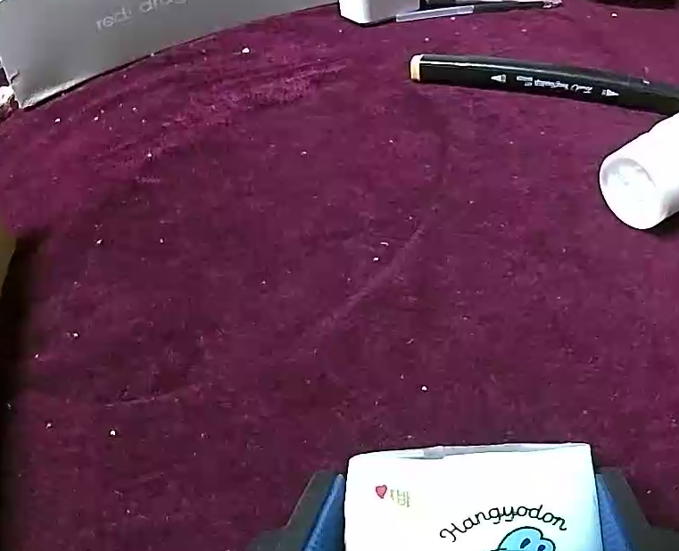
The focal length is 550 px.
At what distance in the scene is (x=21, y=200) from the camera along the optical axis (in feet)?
0.882

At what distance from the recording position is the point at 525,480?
95 mm

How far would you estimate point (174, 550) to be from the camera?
11.9 centimetres

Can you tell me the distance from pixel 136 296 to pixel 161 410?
0.054 meters

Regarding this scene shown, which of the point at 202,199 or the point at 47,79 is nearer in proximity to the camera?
the point at 202,199

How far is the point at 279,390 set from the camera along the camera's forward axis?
0.148 m

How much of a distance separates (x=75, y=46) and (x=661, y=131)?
1.291ft

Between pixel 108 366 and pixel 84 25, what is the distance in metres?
0.309

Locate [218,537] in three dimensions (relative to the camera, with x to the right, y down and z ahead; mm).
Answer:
(-32, 61, 120)

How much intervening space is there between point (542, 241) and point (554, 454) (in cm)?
9.0

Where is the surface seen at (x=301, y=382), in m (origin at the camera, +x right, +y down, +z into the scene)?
(-0.011, 0.029, 0.149)

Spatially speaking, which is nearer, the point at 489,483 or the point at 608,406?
the point at 489,483

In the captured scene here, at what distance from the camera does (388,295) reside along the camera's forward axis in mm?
165

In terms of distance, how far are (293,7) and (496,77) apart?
0.680ft

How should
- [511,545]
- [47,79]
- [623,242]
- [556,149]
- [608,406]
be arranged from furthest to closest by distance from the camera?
1. [47,79]
2. [556,149]
3. [623,242]
4. [608,406]
5. [511,545]

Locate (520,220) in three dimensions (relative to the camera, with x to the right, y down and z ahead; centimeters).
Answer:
(6.1, -2.0, 18.0)

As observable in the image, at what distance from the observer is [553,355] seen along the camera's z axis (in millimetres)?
138

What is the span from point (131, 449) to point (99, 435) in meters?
0.014

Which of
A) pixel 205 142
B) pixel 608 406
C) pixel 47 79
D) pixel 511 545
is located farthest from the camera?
pixel 47 79

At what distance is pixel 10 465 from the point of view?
146 millimetres

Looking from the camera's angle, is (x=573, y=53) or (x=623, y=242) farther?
(x=573, y=53)

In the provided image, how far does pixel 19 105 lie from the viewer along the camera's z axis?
0.377 m

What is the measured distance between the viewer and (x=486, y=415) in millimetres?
129
